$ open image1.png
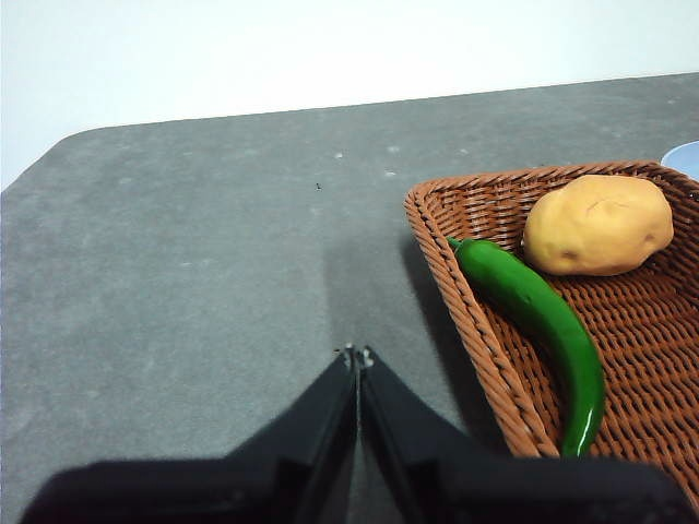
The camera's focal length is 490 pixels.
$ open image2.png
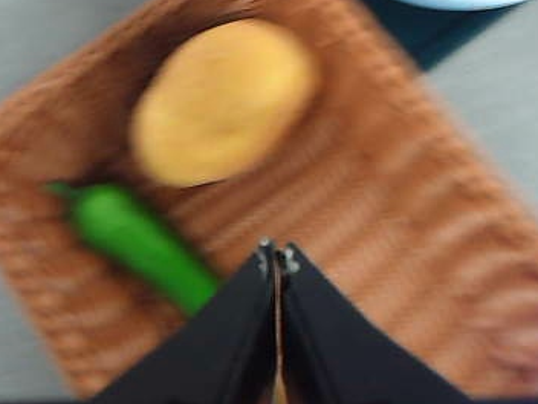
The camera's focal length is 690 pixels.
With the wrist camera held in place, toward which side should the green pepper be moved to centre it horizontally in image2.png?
right
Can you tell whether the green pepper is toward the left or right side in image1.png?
right
